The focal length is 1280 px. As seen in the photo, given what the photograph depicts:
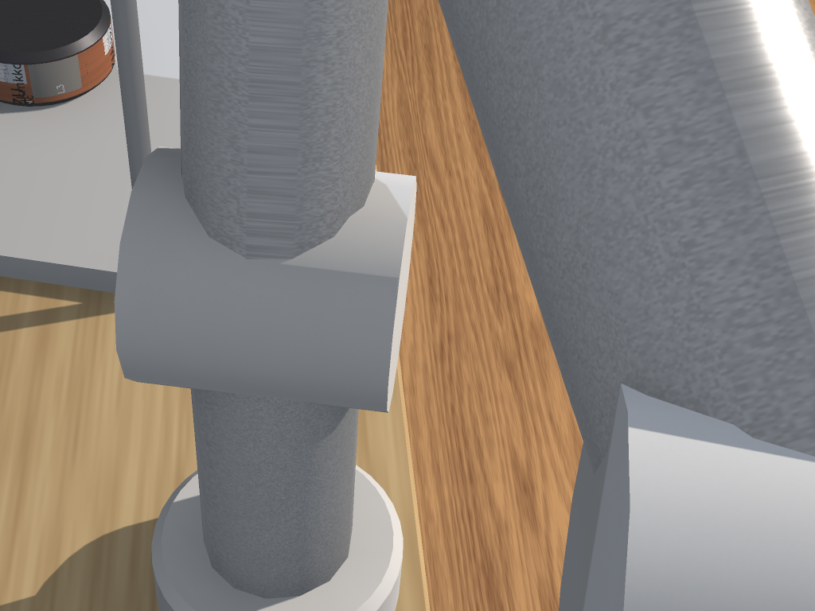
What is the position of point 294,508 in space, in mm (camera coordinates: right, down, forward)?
(-38, 69, 433)

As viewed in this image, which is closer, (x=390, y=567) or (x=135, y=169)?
(x=390, y=567)

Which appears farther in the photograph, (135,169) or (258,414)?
(135,169)

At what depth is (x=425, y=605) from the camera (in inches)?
20.18

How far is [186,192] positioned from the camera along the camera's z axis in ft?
1.194

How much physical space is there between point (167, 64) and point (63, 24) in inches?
2.57

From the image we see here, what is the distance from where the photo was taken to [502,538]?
1355mm

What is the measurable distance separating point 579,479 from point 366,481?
295 millimetres

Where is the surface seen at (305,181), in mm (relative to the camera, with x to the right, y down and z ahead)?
(-28, -34, 347)

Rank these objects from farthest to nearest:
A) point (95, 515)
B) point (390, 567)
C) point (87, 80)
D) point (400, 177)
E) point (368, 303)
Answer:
point (87, 80) → point (95, 515) → point (390, 567) → point (400, 177) → point (368, 303)

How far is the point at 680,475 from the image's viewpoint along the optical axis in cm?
16.7

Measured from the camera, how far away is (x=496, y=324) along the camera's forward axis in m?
1.582

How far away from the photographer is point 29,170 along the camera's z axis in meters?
0.666

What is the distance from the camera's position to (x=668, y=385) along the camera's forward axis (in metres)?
0.180

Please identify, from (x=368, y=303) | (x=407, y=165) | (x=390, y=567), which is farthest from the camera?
(x=407, y=165)

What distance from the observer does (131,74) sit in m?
0.528

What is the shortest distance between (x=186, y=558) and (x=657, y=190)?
0.340 m

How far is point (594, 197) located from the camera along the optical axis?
7.32 inches

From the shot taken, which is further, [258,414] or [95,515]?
[95,515]

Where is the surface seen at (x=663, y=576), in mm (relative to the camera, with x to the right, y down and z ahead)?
(32, 34, 160)

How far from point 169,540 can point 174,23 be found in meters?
0.390

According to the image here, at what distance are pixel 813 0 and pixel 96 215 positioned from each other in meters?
1.820

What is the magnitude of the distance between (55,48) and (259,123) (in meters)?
0.390
